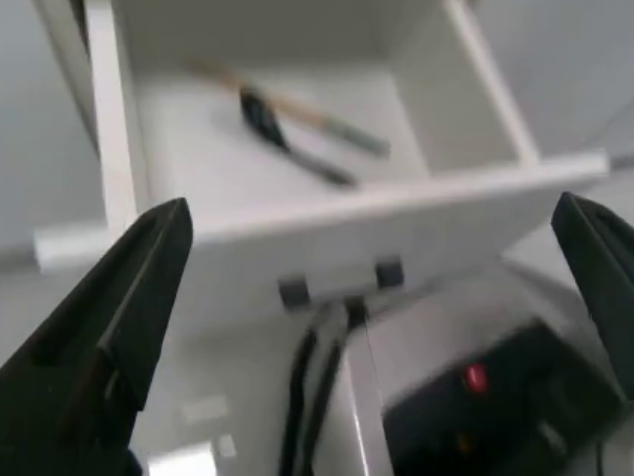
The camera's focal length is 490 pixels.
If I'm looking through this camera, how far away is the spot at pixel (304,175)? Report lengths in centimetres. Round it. 47 centimetres.
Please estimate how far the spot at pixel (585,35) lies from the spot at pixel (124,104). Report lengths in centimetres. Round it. 58 centimetres.
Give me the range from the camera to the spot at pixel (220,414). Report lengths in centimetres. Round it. 89 centimetres.
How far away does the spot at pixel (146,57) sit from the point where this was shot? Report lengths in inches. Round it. 19 inches.
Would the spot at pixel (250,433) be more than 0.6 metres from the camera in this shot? Yep.
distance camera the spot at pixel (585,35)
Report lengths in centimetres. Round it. 62 centimetres.
